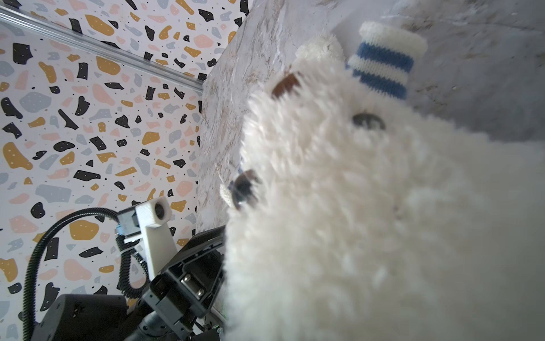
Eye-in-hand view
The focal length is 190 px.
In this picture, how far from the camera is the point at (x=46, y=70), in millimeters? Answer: It's about 568 millimeters away.
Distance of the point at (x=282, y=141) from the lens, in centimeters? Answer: Estimated at 7.4 centimeters.
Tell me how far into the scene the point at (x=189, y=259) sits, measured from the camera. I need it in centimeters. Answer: I'd estimate 20.3 centimeters.
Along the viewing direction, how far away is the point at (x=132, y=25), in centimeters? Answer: 58.0 centimeters from the camera.
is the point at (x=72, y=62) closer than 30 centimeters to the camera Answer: No.
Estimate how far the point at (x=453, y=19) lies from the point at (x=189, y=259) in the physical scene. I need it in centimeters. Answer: I'd say 32.8 centimeters.
